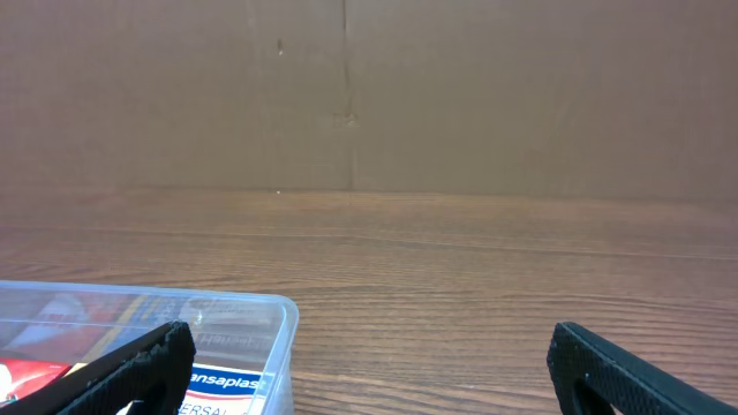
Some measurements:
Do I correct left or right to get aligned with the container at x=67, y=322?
Pretty sure it's left.
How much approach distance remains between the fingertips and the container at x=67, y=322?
0.137 metres forward.
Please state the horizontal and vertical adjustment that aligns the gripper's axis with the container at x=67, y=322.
It's 0.219 metres left and 0.119 metres down in the gripper's frame.
